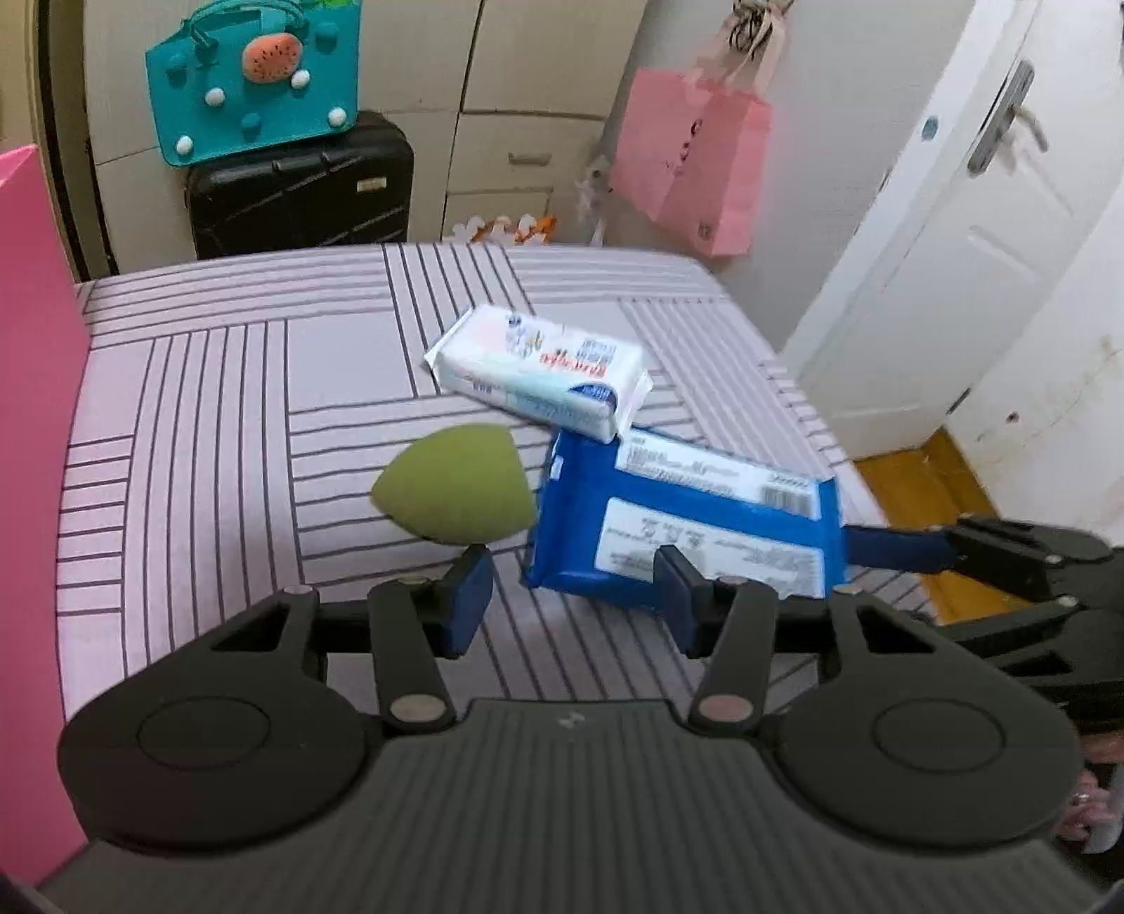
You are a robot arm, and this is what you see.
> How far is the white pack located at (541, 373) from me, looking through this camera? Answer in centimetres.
~20.5 cm
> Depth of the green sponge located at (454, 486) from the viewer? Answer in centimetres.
~16.1 cm
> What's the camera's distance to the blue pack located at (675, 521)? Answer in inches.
~7.5 in
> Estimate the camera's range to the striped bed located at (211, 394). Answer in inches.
~7.3 in
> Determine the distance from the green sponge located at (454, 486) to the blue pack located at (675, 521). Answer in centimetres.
~8.3 cm
